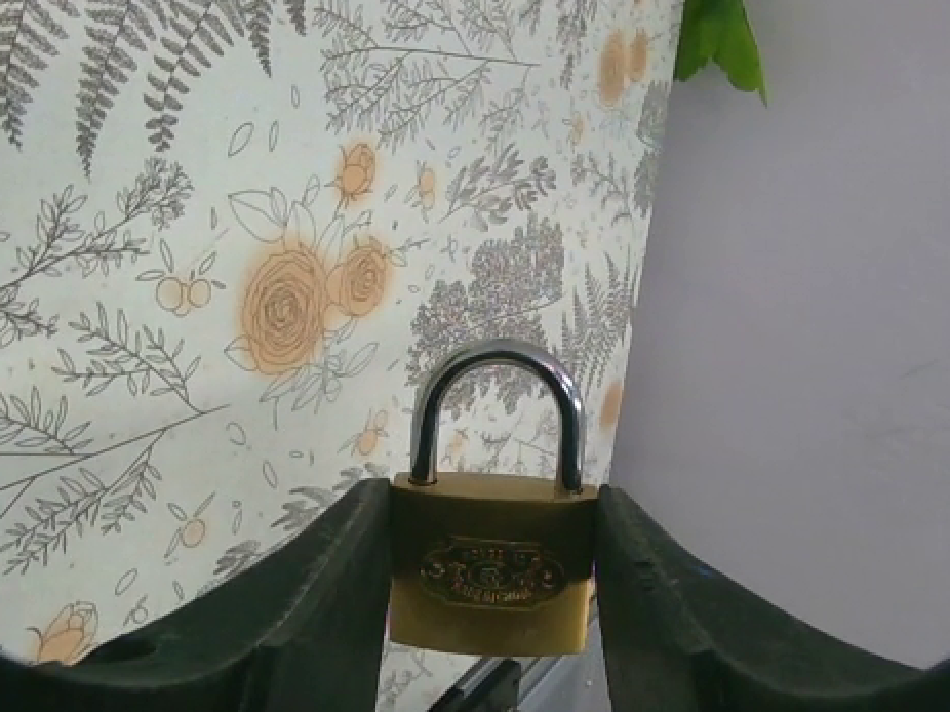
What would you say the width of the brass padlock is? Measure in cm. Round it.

~4 centimetres.

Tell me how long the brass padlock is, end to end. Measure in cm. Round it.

~6 centimetres.

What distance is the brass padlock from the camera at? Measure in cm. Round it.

~14 centimetres.

